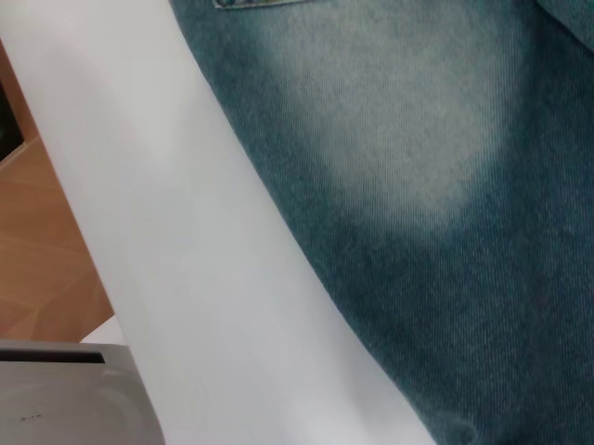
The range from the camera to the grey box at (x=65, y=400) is 58 cm.
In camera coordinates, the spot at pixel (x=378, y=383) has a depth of 22 cm.
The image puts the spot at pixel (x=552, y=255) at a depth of 21 cm.
